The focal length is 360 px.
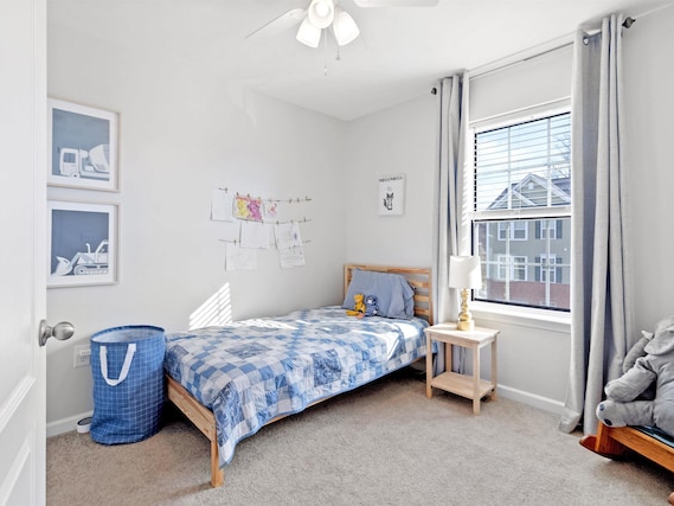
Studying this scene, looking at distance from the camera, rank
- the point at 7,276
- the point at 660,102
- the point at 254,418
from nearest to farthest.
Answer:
the point at 7,276, the point at 254,418, the point at 660,102

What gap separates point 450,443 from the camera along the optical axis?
89.9 inches

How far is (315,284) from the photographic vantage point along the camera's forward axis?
3945 millimetres

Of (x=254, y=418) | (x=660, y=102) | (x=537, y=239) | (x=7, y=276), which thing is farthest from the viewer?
(x=537, y=239)

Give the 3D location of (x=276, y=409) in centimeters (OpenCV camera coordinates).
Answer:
(-36, 91, 210)

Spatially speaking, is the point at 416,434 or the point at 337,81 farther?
the point at 337,81

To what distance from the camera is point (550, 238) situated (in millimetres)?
2858

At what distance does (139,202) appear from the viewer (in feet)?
8.68

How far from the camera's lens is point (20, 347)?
0.72m

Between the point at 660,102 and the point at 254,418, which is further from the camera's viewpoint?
the point at 660,102

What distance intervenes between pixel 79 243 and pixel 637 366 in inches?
137

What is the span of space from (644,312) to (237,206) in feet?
10.1

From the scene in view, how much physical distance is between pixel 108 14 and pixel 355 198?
8.76ft

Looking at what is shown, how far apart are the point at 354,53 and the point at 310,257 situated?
78.1 inches

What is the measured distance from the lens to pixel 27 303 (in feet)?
2.50

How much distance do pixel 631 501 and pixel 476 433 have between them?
795 millimetres

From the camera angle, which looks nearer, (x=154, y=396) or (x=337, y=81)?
(x=154, y=396)

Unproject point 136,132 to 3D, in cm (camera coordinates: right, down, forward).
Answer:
(-149, -90, 263)

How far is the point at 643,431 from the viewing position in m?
1.94

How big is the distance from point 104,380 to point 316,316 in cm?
175

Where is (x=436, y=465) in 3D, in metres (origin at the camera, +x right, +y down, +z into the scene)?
(0.56, 1.20, 2.06)

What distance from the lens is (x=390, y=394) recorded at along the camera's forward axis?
3033mm

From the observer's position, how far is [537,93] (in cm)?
282
